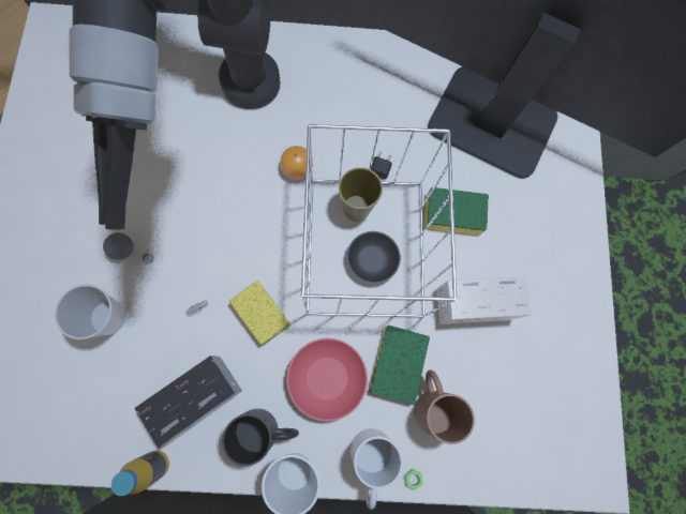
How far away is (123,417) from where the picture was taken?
76.4cm

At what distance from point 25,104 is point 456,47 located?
79.1cm

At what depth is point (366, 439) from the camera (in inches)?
26.90

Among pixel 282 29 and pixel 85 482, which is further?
pixel 282 29

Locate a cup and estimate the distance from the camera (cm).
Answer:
[88, 313], 78.6 cm

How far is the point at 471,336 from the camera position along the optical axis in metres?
0.82

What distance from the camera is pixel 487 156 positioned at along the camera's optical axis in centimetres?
88.8

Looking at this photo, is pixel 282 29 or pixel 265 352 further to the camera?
pixel 282 29

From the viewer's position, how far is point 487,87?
0.92 m

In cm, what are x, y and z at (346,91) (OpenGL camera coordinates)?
(0.7, 32.2, -91.9)

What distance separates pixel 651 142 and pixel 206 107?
777 millimetres

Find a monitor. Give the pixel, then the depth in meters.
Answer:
(590, 86), 0.722 meters

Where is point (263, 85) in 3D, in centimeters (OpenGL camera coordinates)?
(-14.8, 31.9, -87.6)

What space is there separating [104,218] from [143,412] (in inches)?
14.37

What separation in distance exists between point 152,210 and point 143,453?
409mm

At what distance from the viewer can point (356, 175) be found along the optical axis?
792mm

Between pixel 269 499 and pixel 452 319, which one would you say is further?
pixel 452 319

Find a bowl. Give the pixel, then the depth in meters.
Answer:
[327,379], 0.788 meters

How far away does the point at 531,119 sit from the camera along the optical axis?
2.989 ft

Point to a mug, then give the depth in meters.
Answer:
[444,413], 0.783 meters

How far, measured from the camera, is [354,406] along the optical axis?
29.47 inches
